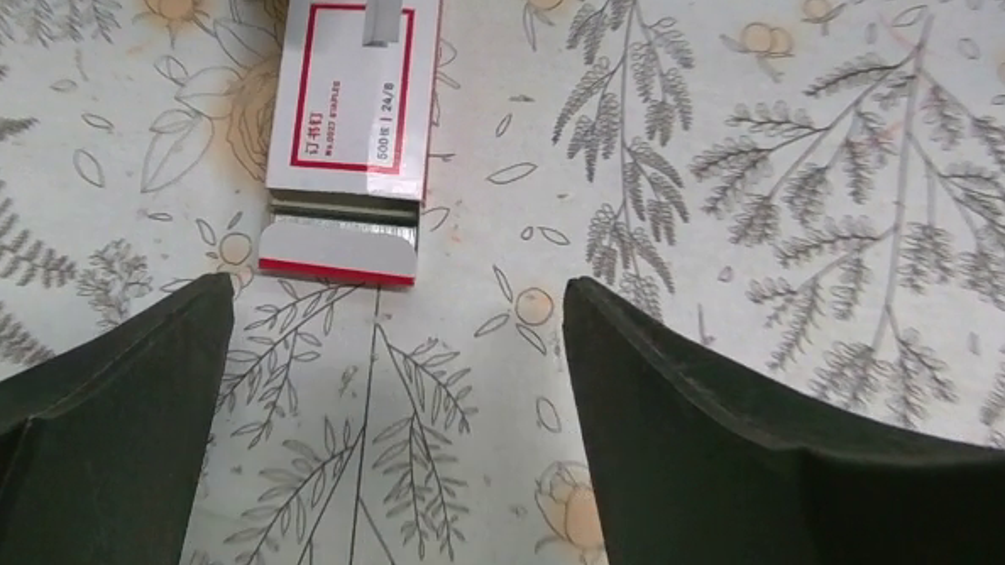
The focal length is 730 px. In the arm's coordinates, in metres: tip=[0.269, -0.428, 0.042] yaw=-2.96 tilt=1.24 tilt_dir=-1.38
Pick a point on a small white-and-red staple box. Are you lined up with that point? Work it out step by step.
Small white-and-red staple box: at (351, 95)
Where the gripper would land if lowered vertically: (403, 319)
Gap right in the image: about -0.012 m
Gap up in the image: about 0.051 m
Image right, in the arm's axes = (cos(yaw), sin(yaw)) = (cos(-2.96), sin(-2.96)) = (-0.984, -0.181)
Image up, in the arm's axes = (-sin(yaw), cos(yaw)) = (0.181, -0.984)
Move = gap right * image right + gap up * image up = -0.012 * (-0.984, -0.181) + 0.051 * (0.181, -0.984) = (0.021, -0.048) m
Target = tip + move = (0.269, -0.428) + (0.021, -0.048) = (0.290, -0.476) m
Distance to move = sqrt(0.021^2 + (-0.048)^2) = 0.052 m
Lined up (within 0.02 m)? 0.052 >= 0.02, so no
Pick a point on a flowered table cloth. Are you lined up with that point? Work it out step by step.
Flowered table cloth: at (789, 120)
Where the gripper would land if lowered vertically: (403, 319)
Gap right in the image: about 0.103 m
Gap up in the image: about 0.052 m
Image right, in the arm's axes = (cos(yaw), sin(yaw)) = (cos(-2.96), sin(-2.96)) = (-0.984, -0.181)
Image up, in the arm's axes = (-sin(yaw), cos(yaw)) = (0.181, -0.984)
Move = gap right * image right + gap up * image up = 0.103 * (-0.984, -0.181) + 0.052 * (0.181, -0.984) = (-0.092, -0.070) m
Target = tip + move = (0.269, -0.428) + (-0.092, -0.070) = (0.177, -0.498) m
Distance to move = sqrt((-0.092)^2 + (-0.070)^2) = 0.116 m
Lined up (within 0.02 m)? 0.116 >= 0.02, so no
